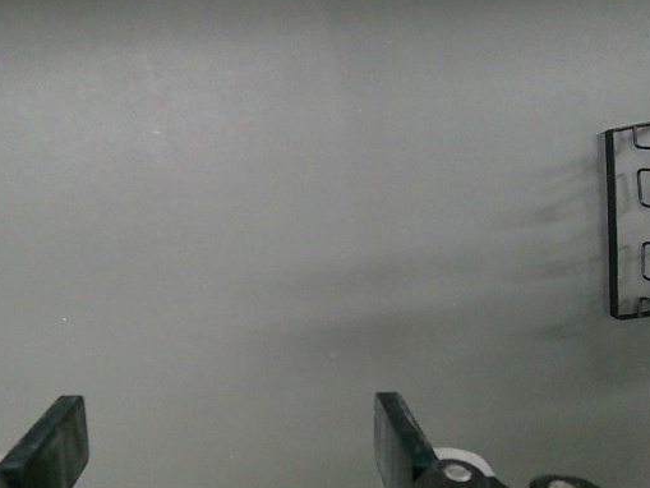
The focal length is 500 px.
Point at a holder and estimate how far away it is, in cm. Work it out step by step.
Location: (632, 221)
Edge pixels: (633, 125), (633, 317)
Size in pixels = 317 - 125 = 192 px
Physical size: about 22.9 cm
Distance = focal length * physical size / size in pixels = 500 * 22.9 / 192 = 59.6 cm
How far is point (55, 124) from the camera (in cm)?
56.5
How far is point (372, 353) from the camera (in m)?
0.605
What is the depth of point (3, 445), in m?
0.623
